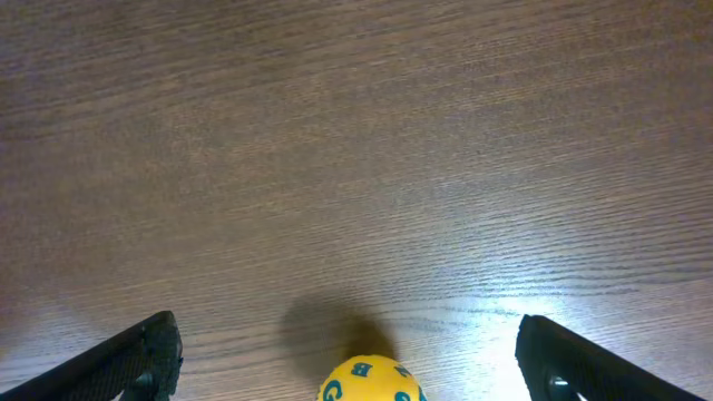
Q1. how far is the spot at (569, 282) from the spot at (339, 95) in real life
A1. About 18.6 centimetres.

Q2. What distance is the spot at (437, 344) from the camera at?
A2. About 23.6 centimetres.

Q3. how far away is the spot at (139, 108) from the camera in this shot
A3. About 20.7 centimetres.

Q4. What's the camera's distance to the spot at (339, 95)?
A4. About 20.6 centimetres.

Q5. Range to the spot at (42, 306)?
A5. About 22.9 centimetres.

